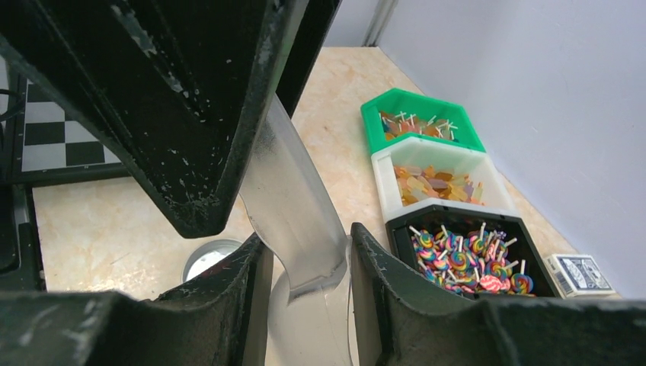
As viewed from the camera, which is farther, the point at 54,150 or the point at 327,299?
the point at 54,150

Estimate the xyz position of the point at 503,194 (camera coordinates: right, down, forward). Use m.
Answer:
(0.256, 0.014, 0.467)

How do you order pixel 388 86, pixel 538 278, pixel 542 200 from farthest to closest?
pixel 388 86
pixel 542 200
pixel 538 278

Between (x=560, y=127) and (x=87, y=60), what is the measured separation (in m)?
0.684

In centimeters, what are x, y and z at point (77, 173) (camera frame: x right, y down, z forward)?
(-26.3, -1.3, 34.9)

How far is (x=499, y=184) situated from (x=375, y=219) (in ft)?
0.621

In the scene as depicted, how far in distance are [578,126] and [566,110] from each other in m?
0.034

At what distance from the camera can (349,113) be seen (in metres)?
0.609

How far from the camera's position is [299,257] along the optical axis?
106mm

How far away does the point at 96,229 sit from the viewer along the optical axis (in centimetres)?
33.7

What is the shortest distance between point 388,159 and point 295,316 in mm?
397

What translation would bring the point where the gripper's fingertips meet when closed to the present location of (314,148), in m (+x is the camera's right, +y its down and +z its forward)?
(-0.010, -0.078, 0.370)

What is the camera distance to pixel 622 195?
0.515 metres

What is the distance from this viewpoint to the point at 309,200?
3.86 inches

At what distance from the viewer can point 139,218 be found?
0.359m

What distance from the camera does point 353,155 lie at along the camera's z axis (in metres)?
0.538

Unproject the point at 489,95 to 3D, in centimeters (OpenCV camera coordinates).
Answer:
(33.2, -17.9, 65.5)

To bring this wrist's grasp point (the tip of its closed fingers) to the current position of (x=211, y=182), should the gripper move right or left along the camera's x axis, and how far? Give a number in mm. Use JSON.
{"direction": "left", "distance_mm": 22}

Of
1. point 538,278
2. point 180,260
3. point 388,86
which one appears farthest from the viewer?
point 388,86

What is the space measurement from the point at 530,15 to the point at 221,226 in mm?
687

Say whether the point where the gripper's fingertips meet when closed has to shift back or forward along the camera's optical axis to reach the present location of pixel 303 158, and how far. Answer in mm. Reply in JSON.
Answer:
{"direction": "back", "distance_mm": 51}

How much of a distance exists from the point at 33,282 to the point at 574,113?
75.3 cm

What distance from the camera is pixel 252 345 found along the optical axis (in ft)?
0.312

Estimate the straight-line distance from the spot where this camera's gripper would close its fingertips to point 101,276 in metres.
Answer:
0.273

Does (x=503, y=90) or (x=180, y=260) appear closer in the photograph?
(x=180, y=260)

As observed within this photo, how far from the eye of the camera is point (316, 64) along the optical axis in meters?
0.682

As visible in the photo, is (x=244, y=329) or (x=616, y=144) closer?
(x=244, y=329)
